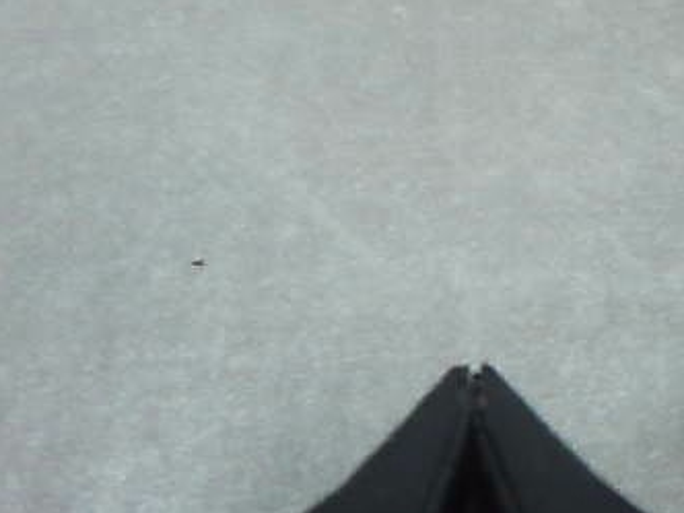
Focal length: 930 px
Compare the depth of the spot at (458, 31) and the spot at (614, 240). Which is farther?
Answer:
Of the two, the spot at (458, 31) and the spot at (614, 240), the farther is the spot at (458, 31).
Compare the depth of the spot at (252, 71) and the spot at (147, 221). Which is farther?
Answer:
Of the two, the spot at (252, 71) and the spot at (147, 221), the farther is the spot at (252, 71).
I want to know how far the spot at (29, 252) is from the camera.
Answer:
Seen from the camera, the spot at (29, 252) lies at a depth of 300 millimetres.
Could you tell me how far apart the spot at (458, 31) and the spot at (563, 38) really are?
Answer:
Measured in 3D, the distance from the spot at (458, 31) to the spot at (563, 38) is 45 millimetres.
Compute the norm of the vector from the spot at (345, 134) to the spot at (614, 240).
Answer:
In the real scene, the spot at (345, 134) and the spot at (614, 240) are separated by 105 millimetres, point to point.
